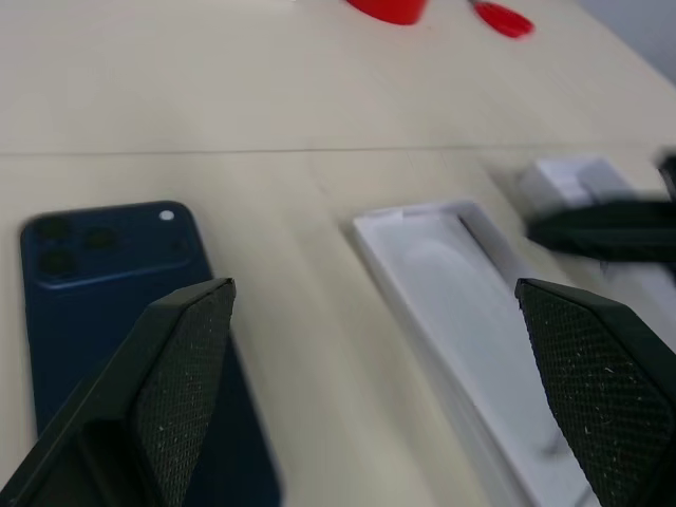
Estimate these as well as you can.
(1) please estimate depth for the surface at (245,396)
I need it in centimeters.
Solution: about 17.4cm
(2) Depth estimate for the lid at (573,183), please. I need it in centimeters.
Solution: about 37.4cm
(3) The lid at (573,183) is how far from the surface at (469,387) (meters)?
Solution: about 0.254m
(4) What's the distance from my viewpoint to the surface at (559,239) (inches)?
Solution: about 7.6in
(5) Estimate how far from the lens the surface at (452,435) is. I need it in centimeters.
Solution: about 19.9cm
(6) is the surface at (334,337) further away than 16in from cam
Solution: no
